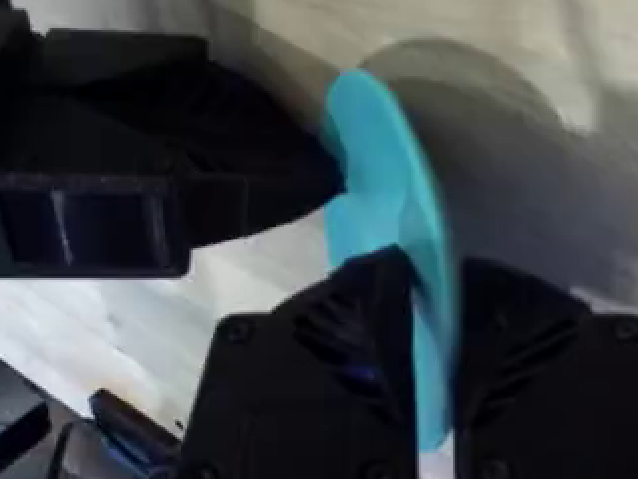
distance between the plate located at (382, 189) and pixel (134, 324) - 0.274 m
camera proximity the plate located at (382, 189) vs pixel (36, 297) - The plate located at (382, 189)
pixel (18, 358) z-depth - 0.616 m
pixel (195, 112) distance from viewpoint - 0.239 m
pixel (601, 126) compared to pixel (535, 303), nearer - Pixel (535, 303)
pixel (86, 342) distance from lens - 0.512 m
